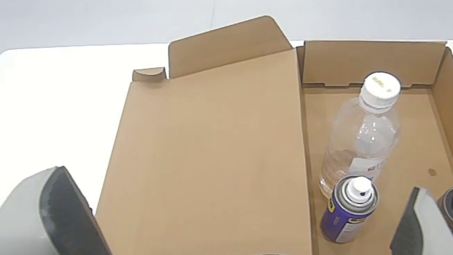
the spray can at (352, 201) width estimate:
3.9cm
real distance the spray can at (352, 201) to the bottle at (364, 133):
6.5cm
